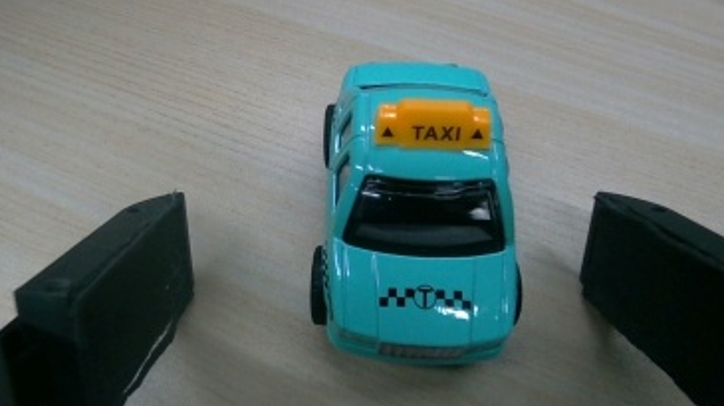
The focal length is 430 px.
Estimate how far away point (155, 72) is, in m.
0.130
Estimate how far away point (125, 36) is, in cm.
13.7
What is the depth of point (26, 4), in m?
0.145
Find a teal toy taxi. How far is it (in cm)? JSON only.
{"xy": [415, 288], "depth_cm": 7.5}
